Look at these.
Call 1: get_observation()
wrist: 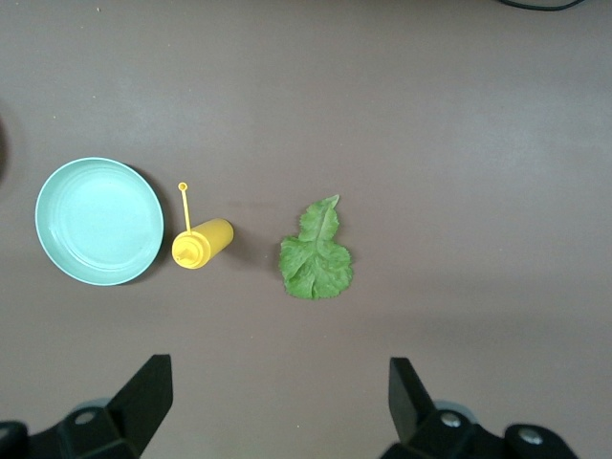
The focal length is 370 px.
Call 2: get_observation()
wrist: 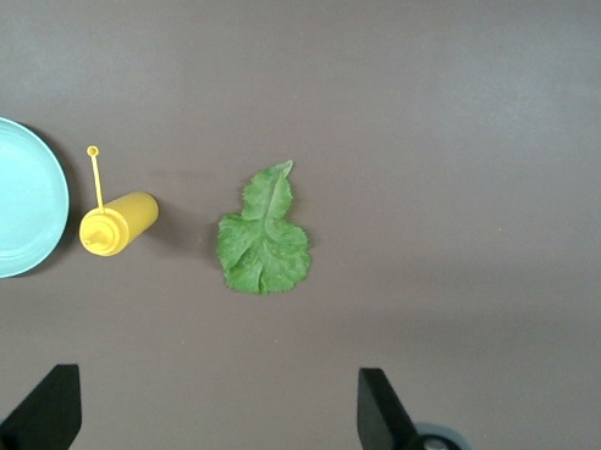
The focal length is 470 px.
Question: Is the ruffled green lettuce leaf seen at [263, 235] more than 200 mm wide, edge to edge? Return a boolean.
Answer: False

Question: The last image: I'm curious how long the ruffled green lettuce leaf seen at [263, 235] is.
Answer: close to 141 mm

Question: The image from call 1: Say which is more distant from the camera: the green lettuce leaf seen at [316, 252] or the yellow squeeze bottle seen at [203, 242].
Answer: Looks like the green lettuce leaf.

